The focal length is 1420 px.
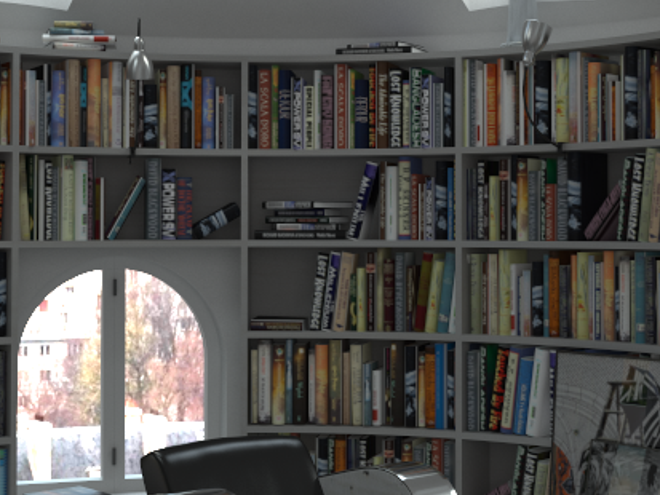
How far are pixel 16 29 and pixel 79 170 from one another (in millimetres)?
693

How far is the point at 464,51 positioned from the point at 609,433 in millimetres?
1625

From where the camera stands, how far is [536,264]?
5600mm

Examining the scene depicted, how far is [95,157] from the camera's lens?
239 inches

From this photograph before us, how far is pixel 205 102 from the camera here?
592 cm

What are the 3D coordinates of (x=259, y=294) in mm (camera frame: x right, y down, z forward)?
(-306, 205, 6231)

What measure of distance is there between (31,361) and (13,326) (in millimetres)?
26104

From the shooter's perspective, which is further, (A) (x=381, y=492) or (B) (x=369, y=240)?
(B) (x=369, y=240)

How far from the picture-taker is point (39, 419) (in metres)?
31.2

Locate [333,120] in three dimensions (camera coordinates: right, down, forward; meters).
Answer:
(0.01, -0.53, 5.93)

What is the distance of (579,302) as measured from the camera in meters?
5.48

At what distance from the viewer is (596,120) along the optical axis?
5.38 meters

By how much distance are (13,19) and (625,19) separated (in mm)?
2531

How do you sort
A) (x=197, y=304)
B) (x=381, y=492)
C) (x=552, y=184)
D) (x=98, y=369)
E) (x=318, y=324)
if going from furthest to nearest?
(x=98, y=369) > (x=197, y=304) > (x=318, y=324) > (x=552, y=184) > (x=381, y=492)

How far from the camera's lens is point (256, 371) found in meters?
5.96

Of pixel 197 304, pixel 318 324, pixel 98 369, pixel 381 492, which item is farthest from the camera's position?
pixel 98 369

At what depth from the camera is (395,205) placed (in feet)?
19.3

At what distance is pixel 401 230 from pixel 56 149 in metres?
1.44

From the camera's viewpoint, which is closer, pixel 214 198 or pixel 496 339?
pixel 496 339

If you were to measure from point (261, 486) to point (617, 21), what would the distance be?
2595 millimetres

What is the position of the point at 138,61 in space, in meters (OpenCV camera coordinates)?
(-0.75, -0.73, 5.53)

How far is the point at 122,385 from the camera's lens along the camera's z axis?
20.6 ft
